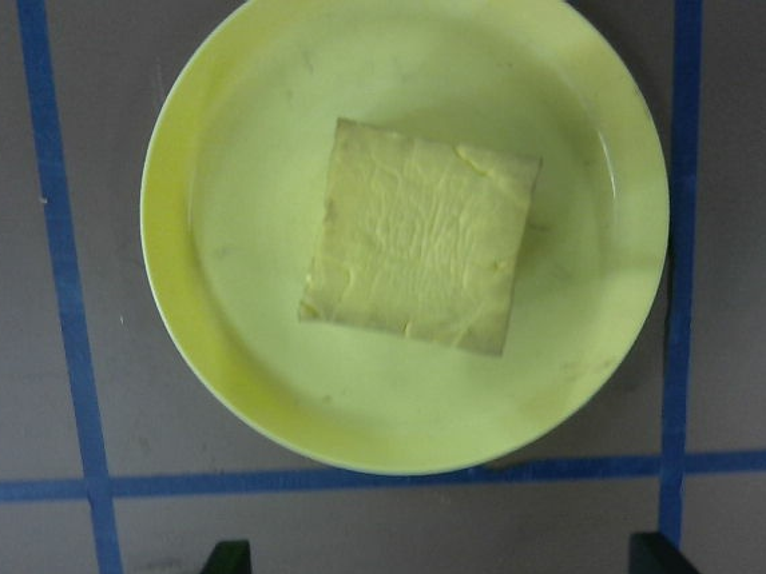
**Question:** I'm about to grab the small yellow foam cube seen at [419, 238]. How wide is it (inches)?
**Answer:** around 2.2 inches

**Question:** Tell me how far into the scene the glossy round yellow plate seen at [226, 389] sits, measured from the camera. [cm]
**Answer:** around 22.7 centimetres

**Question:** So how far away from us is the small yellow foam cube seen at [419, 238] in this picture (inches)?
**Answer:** around 6.9 inches

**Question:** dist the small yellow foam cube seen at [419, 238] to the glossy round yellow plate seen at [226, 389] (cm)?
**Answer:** around 9.9 centimetres

